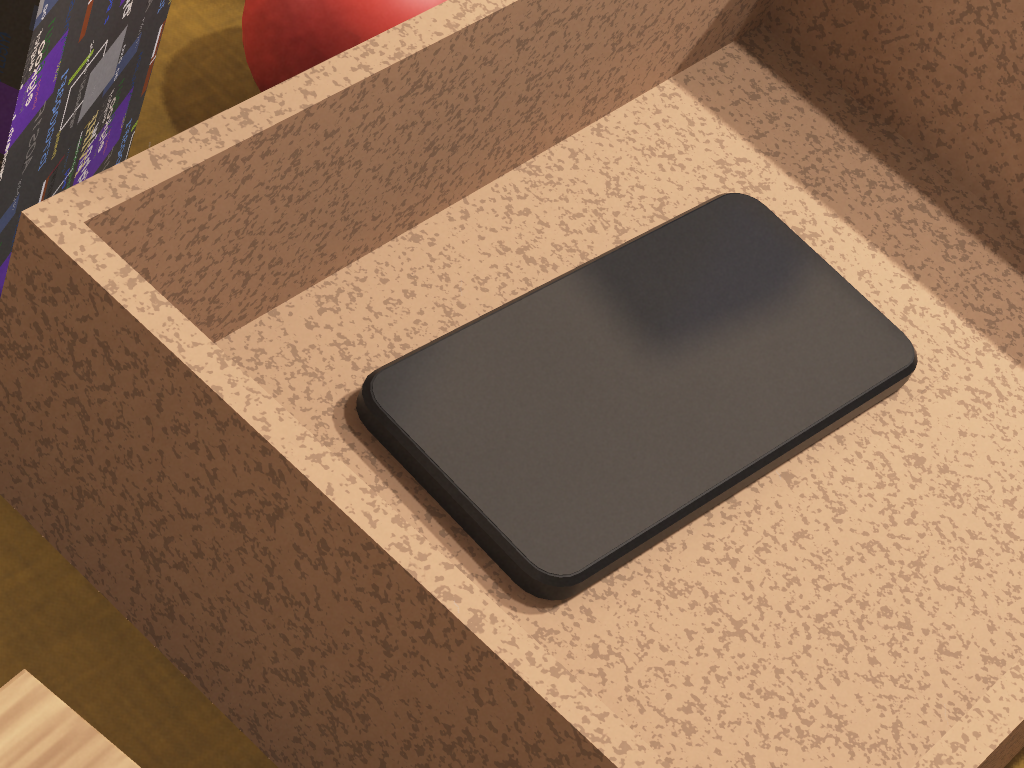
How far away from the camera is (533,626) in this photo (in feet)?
1.78

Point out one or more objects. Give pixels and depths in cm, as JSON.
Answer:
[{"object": "phone", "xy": [634, 391], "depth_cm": 59.0}]

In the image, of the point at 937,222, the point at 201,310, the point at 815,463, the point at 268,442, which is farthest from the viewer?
the point at 937,222

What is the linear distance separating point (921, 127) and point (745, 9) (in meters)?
0.06

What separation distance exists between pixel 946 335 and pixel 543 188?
11.3cm

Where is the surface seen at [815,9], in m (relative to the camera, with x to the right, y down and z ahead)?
(0.086, -0.106, 0.704)

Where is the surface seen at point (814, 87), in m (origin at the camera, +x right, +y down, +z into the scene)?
(0.086, -0.084, 0.706)

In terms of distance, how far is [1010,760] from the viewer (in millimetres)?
566

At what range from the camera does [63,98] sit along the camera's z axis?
0.51 meters

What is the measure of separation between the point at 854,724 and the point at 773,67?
224 mm

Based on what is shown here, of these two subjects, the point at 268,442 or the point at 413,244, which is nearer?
the point at 268,442

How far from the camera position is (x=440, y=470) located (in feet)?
1.82

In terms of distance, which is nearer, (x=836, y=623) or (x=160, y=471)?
(x=160, y=471)

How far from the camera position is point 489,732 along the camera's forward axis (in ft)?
1.49

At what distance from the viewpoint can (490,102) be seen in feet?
1.96

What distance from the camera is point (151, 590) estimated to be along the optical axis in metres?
0.51

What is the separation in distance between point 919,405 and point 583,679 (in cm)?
14.0

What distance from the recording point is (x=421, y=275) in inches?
23.84
